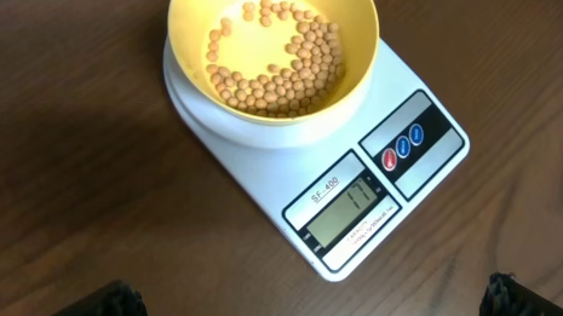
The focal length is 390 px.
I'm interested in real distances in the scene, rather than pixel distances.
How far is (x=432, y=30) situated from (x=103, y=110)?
0.268 metres

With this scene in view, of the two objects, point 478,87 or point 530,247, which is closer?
point 530,247

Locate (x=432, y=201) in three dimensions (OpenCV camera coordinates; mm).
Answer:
(114, 33, 287)

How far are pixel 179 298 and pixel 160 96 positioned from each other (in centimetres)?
14.3

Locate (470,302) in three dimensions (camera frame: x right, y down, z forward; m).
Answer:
(0.136, 0.104, 0.269)

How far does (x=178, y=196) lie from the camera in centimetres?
27.8

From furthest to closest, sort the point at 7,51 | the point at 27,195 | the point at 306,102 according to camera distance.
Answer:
the point at 7,51 → the point at 27,195 → the point at 306,102

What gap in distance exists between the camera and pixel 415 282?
271 millimetres

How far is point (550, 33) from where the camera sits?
1.095 ft

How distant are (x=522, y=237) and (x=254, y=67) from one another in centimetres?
23.5

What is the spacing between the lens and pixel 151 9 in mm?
315

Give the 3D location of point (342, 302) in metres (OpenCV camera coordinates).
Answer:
(0.042, 0.099, 0.265)

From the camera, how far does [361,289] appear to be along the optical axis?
268 mm

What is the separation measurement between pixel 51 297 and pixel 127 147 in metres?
0.107

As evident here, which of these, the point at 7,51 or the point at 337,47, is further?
the point at 7,51

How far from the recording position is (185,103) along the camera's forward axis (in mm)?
239

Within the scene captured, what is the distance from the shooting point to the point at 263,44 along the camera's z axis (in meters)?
0.260

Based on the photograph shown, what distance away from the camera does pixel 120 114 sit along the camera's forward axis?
292 mm

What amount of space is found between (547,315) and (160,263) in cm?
23.9

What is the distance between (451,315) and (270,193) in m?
0.154

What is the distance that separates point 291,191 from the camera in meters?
0.261

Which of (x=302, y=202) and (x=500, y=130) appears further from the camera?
(x=500, y=130)

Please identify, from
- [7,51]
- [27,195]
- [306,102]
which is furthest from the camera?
[7,51]
